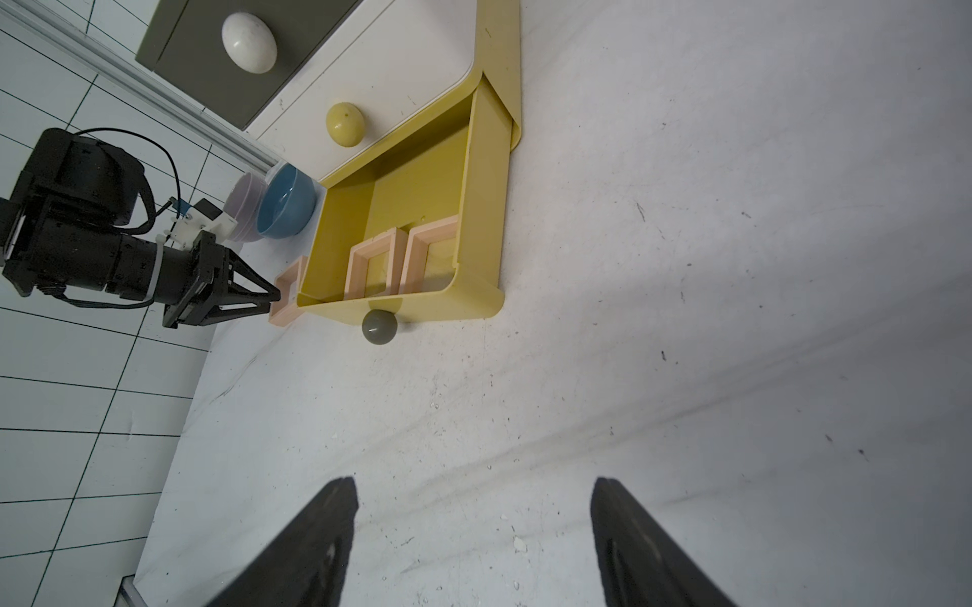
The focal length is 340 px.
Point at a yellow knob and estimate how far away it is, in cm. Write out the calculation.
Pixel: (346, 121)
Edges: (326, 124), (364, 124)
Span in pixels = 364 − 326 = 38 px
Physical span ≈ 2.8 cm
Distance = focal length × physical span ÷ span in pixels = 340 × 2.8 ÷ 38 = 25.1 cm
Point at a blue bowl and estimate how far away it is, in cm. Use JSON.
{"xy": [288, 203], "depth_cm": 47.9}
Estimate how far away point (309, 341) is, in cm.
40.5
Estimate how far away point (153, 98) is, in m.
0.595
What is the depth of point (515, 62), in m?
0.309
